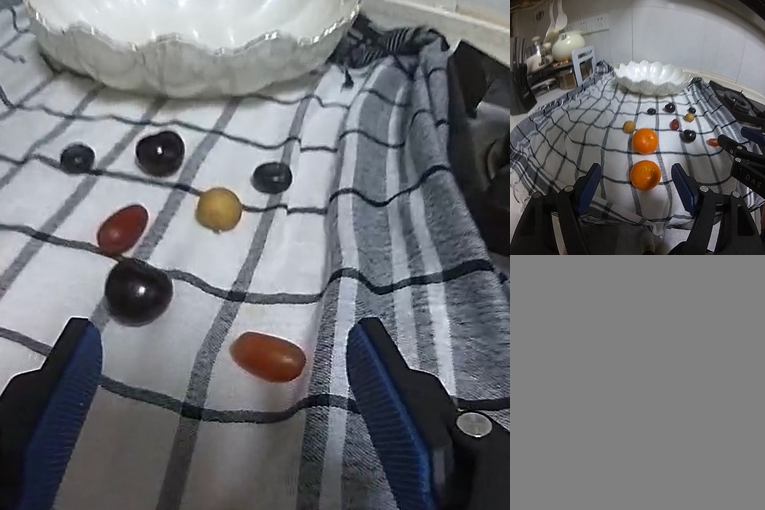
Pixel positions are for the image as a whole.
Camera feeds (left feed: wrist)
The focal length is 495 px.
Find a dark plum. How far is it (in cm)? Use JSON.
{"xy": [139, 295], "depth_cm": 20.3}
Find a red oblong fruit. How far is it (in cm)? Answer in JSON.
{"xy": [269, 357], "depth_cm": 19.2}
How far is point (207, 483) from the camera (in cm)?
15.7
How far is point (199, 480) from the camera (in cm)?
15.8
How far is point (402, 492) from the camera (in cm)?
7.0
